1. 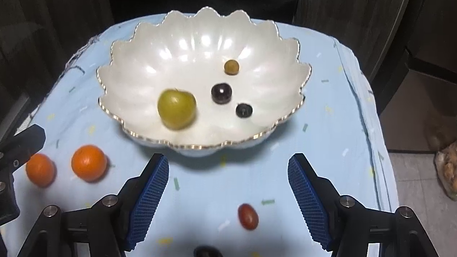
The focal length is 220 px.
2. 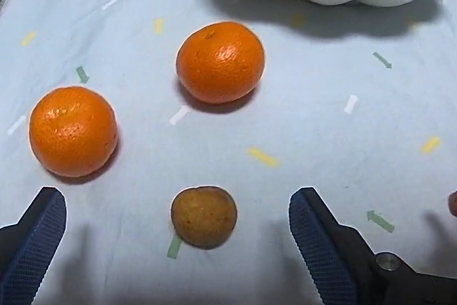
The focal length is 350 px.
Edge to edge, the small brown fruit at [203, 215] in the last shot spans 3 cm.
